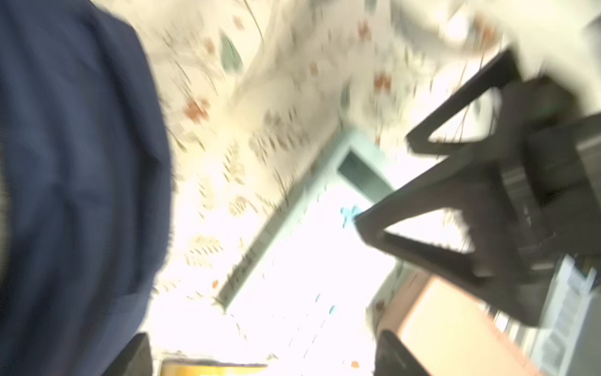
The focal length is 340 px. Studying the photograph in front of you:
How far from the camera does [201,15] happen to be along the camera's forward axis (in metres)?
0.256

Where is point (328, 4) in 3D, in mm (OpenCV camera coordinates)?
(24, -153, 298)

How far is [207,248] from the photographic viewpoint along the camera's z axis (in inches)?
9.58

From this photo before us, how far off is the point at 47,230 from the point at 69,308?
0.030 metres

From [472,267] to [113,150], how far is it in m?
0.168

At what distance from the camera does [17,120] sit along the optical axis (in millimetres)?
123

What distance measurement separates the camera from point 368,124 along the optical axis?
300 mm

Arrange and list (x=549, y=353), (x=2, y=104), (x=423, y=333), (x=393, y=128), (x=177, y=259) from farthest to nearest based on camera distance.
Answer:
(x=549, y=353)
(x=393, y=128)
(x=423, y=333)
(x=177, y=259)
(x=2, y=104)

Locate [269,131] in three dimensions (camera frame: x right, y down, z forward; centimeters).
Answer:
(-2.5, -4.2, 26.8)

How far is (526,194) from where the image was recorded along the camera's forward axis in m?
0.130

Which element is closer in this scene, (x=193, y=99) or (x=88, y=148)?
(x=88, y=148)

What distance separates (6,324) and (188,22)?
21.6 cm

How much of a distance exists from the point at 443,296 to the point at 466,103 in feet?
0.429

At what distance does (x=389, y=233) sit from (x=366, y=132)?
0.428ft

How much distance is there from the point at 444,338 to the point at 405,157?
0.429ft

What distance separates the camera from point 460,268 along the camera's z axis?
0.536 feet

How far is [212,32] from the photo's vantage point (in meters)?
0.258

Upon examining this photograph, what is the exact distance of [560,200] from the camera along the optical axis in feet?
0.431

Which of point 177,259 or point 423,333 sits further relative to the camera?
point 423,333

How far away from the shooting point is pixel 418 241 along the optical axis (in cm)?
18.0

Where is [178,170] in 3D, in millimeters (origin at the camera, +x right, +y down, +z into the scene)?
(-89, -12, 240)

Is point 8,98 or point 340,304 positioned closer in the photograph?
point 8,98

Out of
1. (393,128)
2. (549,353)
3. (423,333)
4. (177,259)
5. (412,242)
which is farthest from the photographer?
(549,353)
